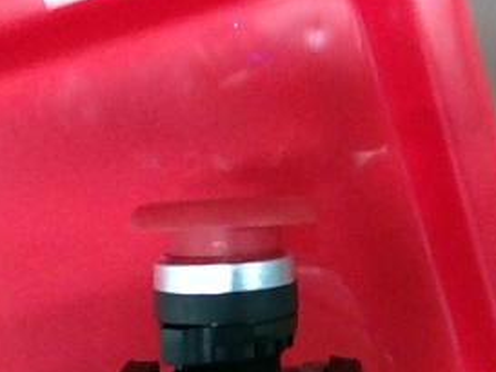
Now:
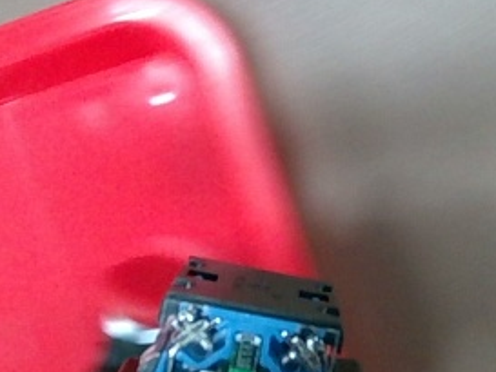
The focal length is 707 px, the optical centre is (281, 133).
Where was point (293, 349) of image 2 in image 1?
moved
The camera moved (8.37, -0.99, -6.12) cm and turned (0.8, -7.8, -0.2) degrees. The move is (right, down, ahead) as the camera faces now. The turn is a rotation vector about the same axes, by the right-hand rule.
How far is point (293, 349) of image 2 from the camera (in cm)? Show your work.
In image 1: it moved, so can't triangulate
Depth by eye ≈ 12.7 cm
